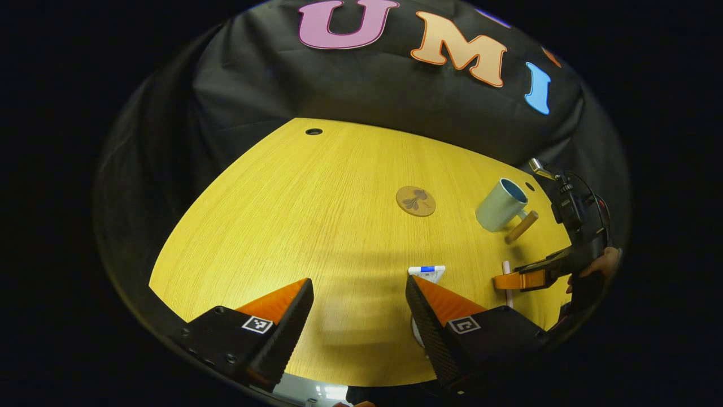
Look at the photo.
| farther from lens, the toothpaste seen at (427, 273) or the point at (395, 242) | point at (395, 242) |
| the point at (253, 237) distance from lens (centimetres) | 23.6 |
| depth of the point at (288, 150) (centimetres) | 41.5 |
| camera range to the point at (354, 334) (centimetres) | 16.3 |
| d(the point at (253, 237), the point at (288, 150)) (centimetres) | 28.4 |
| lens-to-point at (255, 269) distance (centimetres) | 20.0 |
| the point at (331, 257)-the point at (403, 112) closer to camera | point at (331, 257) |
